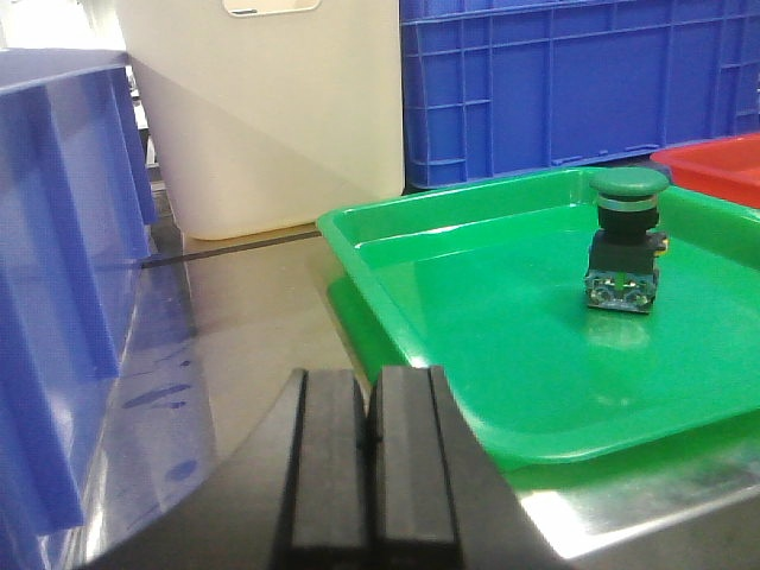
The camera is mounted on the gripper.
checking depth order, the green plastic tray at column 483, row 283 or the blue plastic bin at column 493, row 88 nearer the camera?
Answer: green plastic tray
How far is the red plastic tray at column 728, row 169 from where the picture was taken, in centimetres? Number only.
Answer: 53.6
